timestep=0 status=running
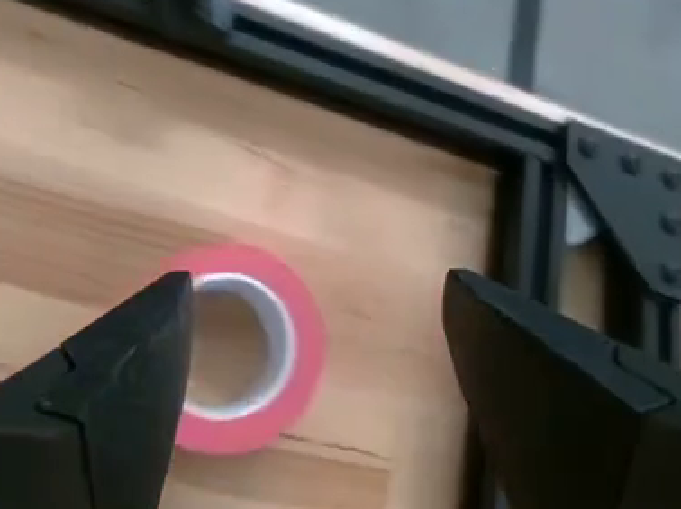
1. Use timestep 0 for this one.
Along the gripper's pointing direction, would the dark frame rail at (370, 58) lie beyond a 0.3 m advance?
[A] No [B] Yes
A
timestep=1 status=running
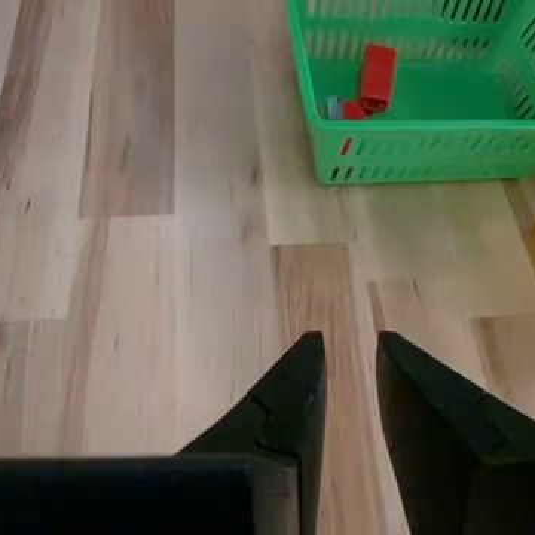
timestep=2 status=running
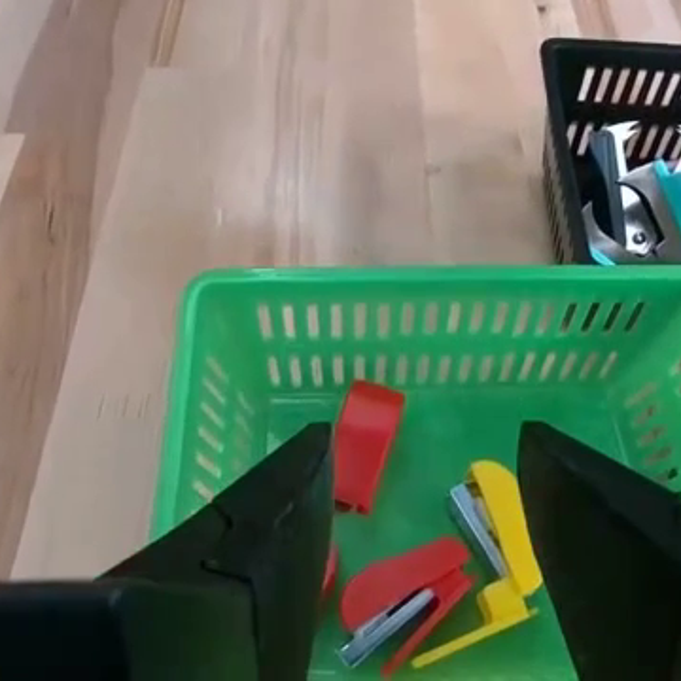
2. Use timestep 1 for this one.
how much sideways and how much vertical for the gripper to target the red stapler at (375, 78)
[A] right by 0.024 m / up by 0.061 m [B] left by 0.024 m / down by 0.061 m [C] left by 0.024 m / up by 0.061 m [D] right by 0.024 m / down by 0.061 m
A
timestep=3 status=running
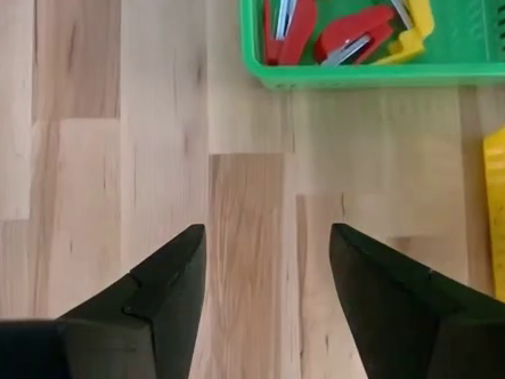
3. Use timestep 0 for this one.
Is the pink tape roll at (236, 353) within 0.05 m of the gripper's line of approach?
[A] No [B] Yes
A
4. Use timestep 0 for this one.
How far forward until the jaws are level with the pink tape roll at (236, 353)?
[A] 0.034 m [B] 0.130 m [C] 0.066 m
C
